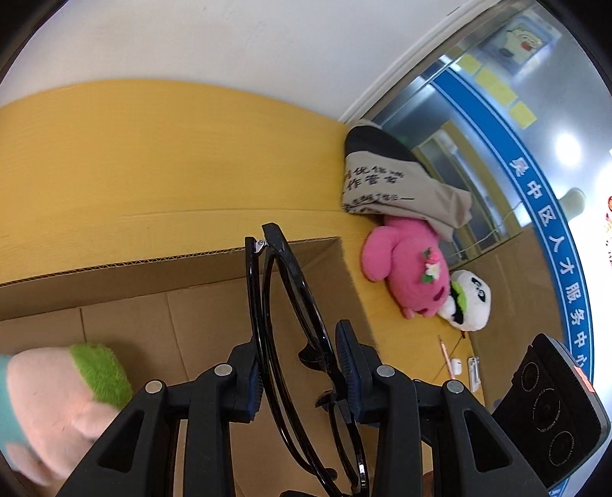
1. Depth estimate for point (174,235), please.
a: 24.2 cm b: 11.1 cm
a: 24.2 cm
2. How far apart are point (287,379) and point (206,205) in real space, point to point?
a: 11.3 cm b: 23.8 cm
b: 23.8 cm
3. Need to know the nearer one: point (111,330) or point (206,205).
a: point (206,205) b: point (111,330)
b: point (111,330)
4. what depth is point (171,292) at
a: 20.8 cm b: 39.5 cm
a: 20.8 cm
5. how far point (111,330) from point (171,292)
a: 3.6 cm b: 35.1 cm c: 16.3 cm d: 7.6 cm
d: 7.6 cm
